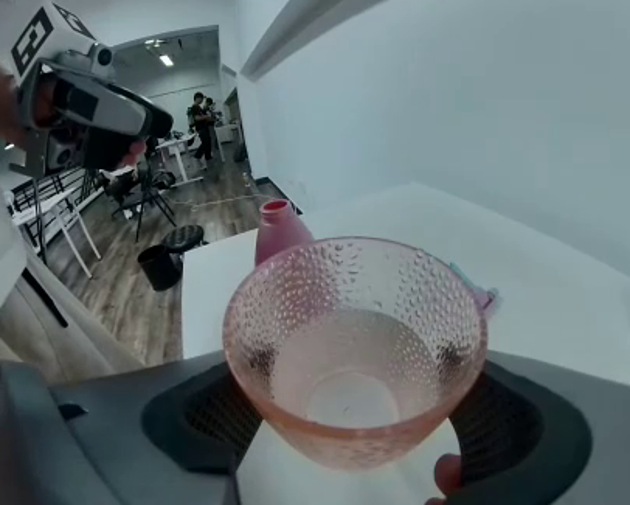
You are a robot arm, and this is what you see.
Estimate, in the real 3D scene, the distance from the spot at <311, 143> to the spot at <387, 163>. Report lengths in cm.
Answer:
79 centimeters
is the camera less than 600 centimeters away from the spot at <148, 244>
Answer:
yep
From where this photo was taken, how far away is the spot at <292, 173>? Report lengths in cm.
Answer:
203 centimeters
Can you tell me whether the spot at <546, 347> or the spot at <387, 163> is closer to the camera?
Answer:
the spot at <546, 347>
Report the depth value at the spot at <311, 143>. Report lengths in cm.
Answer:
144 centimeters
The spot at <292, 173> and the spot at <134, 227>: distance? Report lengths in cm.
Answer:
220 centimeters
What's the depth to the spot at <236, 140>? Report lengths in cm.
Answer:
485 centimeters
